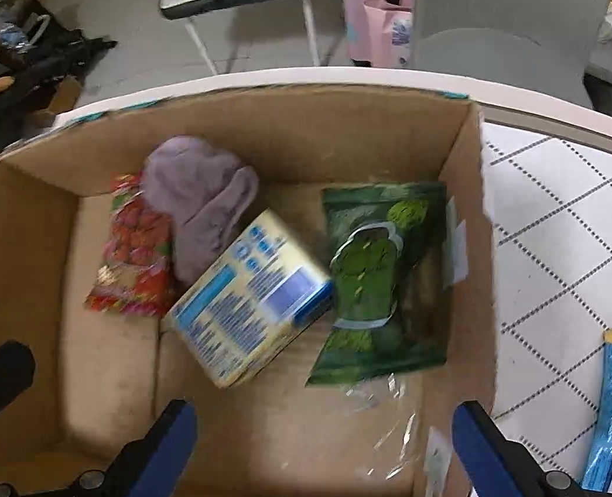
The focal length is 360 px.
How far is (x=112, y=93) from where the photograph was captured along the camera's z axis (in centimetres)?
129.7

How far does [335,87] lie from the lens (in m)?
0.162

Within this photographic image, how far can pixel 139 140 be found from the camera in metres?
0.209

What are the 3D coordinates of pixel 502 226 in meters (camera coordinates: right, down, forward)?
(0.145, -0.021, 0.241)

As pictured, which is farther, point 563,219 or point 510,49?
point 510,49

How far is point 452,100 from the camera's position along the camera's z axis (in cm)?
15.3

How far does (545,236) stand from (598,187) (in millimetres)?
83

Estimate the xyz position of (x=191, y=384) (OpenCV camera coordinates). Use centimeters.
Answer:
(-8.7, 9.9, 24.8)

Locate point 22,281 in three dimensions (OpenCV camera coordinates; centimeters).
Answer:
(-24.5, 1.7, 24.1)

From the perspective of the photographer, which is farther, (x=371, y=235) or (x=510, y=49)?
(x=510, y=49)

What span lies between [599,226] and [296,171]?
25.1 cm

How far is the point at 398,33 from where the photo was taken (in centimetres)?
74.5

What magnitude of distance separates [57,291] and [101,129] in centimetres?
17.7

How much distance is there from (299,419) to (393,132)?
0.639 feet

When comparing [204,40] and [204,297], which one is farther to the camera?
[204,40]

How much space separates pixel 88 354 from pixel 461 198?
310 mm

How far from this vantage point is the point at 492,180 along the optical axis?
250mm

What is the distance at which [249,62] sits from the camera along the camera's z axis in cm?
118.8

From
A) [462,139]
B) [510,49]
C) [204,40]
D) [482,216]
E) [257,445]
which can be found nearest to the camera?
[482,216]

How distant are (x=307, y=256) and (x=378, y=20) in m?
0.792

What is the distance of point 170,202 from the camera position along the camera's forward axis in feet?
0.656

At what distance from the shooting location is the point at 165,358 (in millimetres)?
255

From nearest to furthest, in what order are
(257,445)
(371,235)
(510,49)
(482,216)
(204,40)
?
1. (482,216)
2. (371,235)
3. (257,445)
4. (510,49)
5. (204,40)
